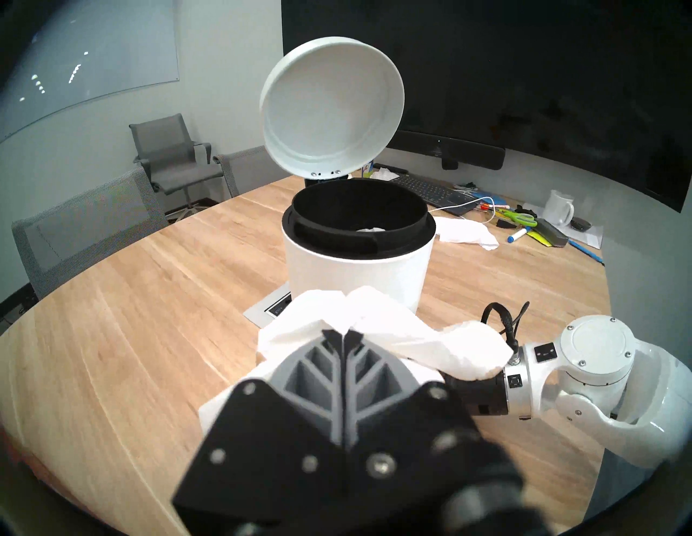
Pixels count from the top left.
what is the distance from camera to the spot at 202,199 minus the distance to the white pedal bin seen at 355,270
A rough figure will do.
~228 centimeters.

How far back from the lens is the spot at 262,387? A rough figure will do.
~8 centimeters.

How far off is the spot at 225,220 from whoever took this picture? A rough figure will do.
~79 centimeters.

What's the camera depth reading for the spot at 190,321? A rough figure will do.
~46 centimeters.

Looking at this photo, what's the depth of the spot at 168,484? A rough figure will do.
~25 centimeters.

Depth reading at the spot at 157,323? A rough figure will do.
~45 centimeters.

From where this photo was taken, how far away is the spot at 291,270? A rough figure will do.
~28 centimeters.

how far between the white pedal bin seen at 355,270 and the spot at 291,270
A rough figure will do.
~9 centimeters.

